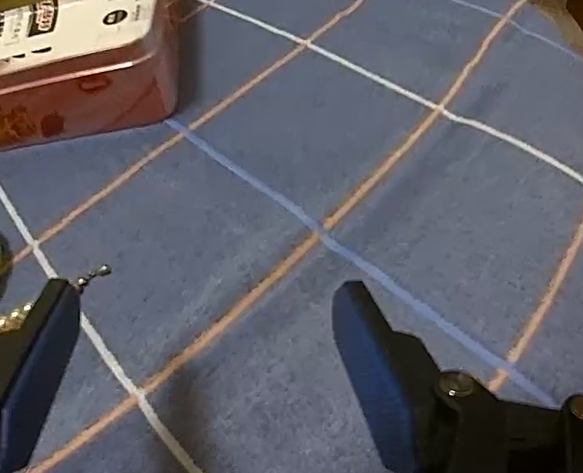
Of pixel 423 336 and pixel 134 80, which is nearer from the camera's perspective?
pixel 423 336

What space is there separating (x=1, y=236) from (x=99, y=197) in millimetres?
53

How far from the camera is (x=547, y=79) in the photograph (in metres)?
0.220

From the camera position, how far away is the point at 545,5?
1.370m

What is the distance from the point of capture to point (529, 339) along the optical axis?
0.493 ft

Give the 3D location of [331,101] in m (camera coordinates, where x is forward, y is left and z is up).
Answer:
(0.231, -0.021, 0.066)

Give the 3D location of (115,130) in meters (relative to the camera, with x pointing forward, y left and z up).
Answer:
(0.232, 0.091, 0.054)

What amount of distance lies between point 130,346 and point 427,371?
0.377ft

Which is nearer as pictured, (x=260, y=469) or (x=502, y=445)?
(x=502, y=445)

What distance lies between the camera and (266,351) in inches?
6.38

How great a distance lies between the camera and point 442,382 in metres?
0.084

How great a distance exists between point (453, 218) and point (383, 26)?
0.455ft

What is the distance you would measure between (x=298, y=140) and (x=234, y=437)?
13.3cm

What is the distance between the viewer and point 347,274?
0.582 ft

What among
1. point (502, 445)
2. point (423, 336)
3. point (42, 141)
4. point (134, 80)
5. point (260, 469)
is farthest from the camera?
point (42, 141)

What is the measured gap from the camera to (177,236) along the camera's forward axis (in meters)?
0.193

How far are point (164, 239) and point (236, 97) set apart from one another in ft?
0.298

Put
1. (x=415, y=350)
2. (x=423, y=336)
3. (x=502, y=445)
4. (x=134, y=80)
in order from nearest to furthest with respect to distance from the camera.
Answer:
1. (x=502, y=445)
2. (x=415, y=350)
3. (x=423, y=336)
4. (x=134, y=80)

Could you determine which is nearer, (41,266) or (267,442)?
(267,442)

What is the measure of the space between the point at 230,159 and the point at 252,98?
1.69 inches

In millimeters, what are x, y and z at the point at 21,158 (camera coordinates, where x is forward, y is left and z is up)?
(225, 144, 40)

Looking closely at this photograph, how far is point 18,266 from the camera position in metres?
0.187

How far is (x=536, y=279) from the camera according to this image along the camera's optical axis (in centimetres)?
16.3
